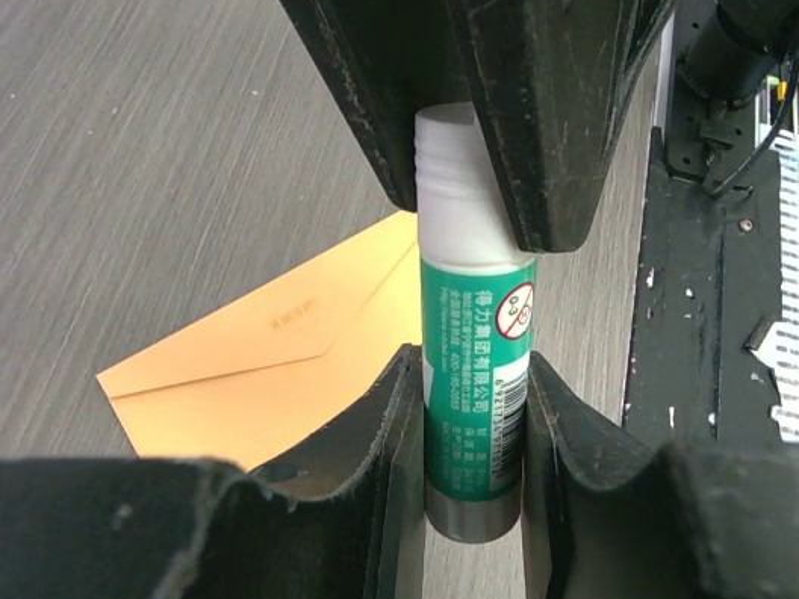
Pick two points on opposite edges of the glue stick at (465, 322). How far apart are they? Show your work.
True size ~ 1.8 cm
Edges: (422, 324), (531, 321)
Size in the image = sqrt((531 - 422)**2 + (324 - 321)**2) = 109 px
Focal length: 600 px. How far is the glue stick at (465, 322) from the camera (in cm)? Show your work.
Depth = focal length * true size / size in the image = 600 * 1.8 / 109 = 9.9 cm
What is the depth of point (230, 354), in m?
0.345
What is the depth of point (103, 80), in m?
0.402
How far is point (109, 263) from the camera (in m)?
0.356
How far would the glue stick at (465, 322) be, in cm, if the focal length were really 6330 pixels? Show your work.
Depth = focal length * true size / size in the image = 6330 * 1.8 / 109 = 104.5 cm
